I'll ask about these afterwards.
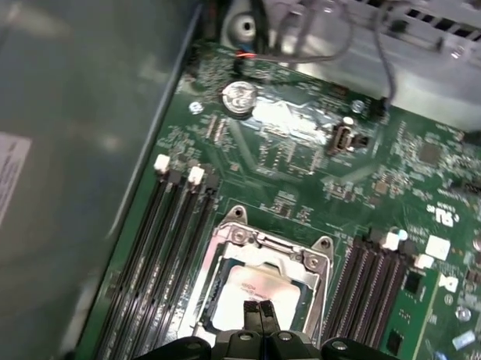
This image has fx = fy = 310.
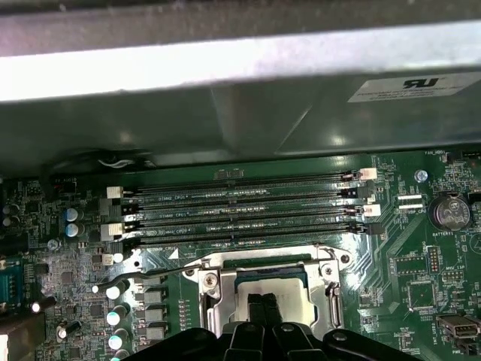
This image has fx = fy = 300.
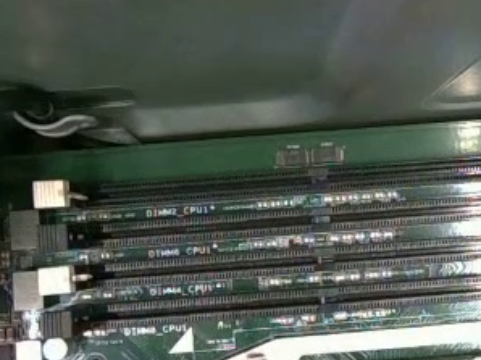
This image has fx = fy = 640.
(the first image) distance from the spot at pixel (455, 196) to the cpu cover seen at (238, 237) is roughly 13.7 centimetres
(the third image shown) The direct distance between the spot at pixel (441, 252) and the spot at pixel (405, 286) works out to 1.3 centimetres.
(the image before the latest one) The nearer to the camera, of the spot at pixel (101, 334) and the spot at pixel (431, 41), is the spot at pixel (431, 41).
